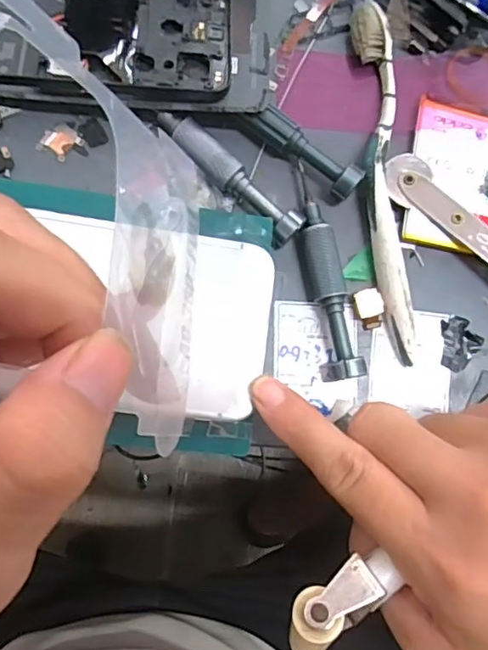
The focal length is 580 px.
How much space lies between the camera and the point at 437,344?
0.926 ft

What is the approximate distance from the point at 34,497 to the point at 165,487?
0.881 m

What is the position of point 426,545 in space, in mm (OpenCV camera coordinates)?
(60, 73, 190)

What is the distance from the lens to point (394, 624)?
218 millimetres

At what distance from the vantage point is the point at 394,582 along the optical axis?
0.682 feet

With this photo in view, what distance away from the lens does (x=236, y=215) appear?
281 millimetres

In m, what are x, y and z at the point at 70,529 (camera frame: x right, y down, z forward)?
(-0.263, 0.311, 0.891)

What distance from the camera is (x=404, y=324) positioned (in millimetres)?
271

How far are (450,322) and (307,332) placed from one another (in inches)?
2.83

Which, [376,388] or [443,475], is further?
[376,388]

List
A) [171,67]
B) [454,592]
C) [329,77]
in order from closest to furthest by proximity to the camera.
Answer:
[454,592] → [171,67] → [329,77]

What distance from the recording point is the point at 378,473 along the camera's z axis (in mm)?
206

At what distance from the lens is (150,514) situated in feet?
3.118

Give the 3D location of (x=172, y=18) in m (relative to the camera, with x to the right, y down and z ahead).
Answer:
(-0.034, -0.145, 0.277)

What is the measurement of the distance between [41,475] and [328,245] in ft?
0.624

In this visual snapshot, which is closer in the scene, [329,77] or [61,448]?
[61,448]

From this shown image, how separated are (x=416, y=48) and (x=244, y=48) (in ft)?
0.299

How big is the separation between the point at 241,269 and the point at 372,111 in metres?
0.117

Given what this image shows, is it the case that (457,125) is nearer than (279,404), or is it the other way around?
(279,404)

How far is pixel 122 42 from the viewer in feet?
0.889

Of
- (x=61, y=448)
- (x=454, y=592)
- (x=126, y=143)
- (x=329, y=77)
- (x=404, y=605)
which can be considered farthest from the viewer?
(x=329, y=77)

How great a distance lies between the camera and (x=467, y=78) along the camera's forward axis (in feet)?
0.994

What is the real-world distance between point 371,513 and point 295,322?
4.05 inches
